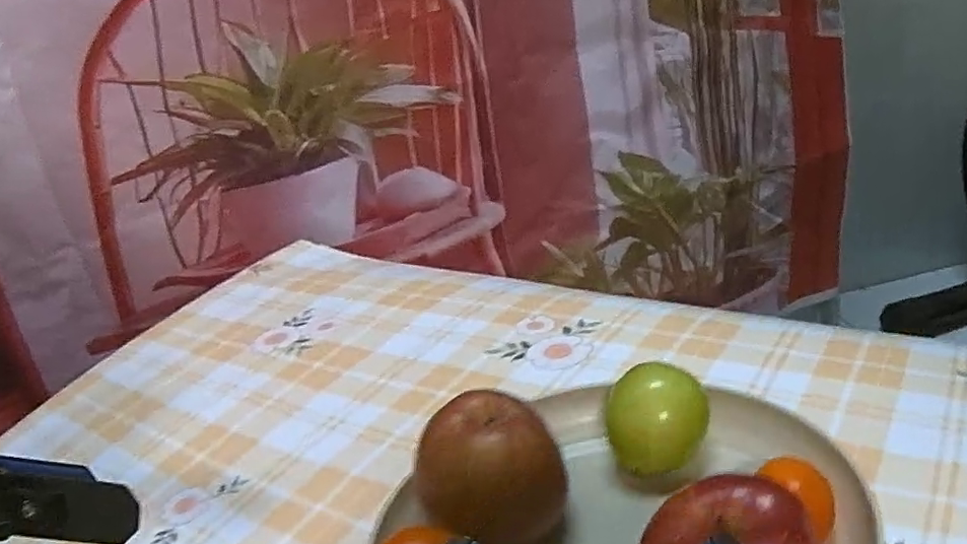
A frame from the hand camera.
If the image were flipped so that up becomes down, which side of the brownish apple at <492, 482> would the green apple at <658, 416> be on, right or left?
A) right
B) left
=> A
Is the list [the green apple at <658, 416>, the brownish apple at <492, 482>] already sorted by image x from smallest to largest, with x growing rightward?
A) yes
B) no
=> B
